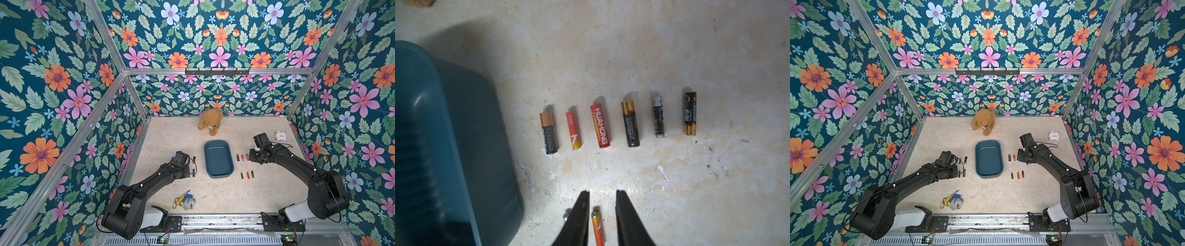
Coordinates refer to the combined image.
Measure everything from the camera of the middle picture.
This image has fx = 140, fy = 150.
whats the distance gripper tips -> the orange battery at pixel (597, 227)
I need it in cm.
Close to 10.1 cm.

